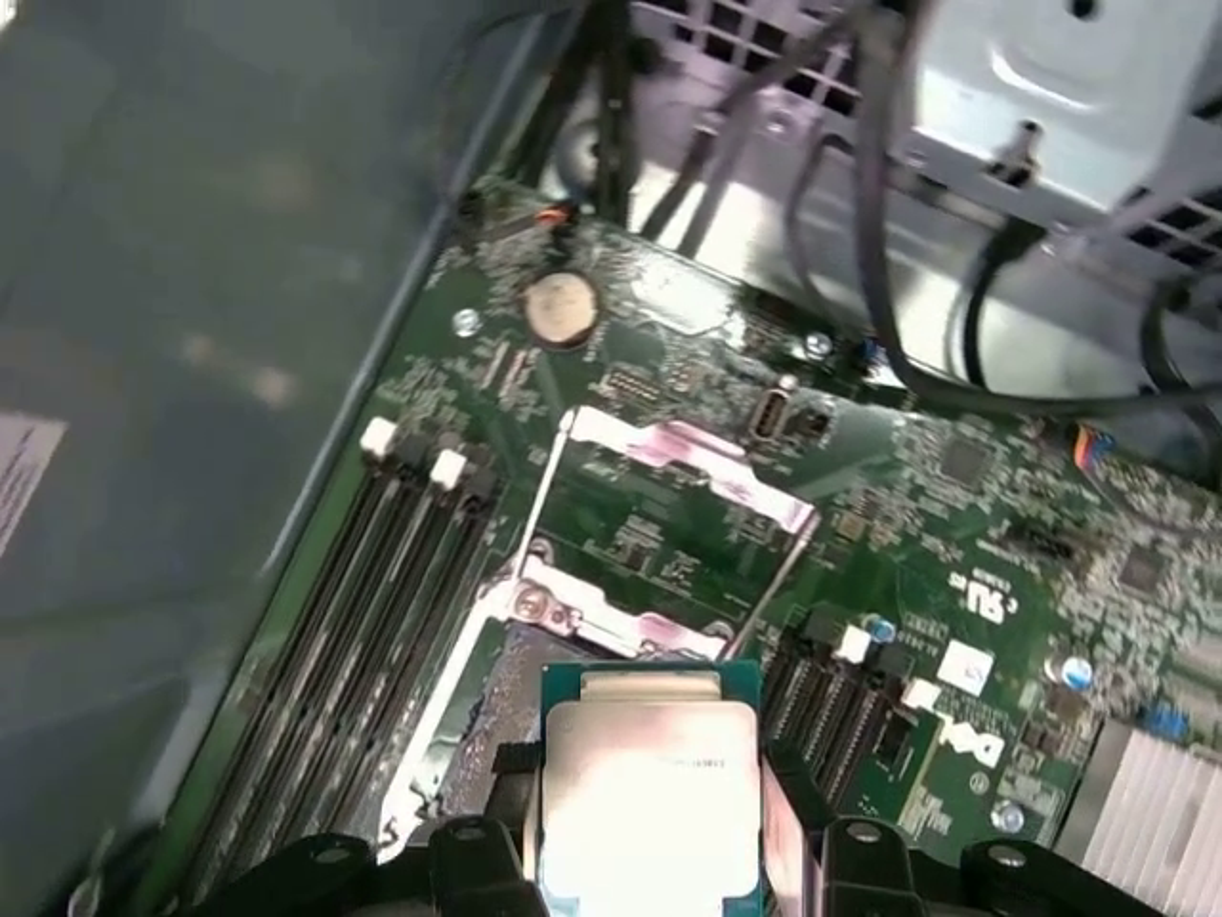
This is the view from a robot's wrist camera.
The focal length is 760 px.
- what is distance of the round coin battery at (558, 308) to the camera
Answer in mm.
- Its depth is about 213 millimeters.
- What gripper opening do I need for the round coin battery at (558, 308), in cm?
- Around 2.2 centimeters across.
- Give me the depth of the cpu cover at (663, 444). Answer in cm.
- I'd say 21.3 centimeters.
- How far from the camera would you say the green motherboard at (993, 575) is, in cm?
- Estimated at 21.3 centimeters.
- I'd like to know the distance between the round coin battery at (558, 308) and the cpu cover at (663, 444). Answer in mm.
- Just about 48 millimeters.
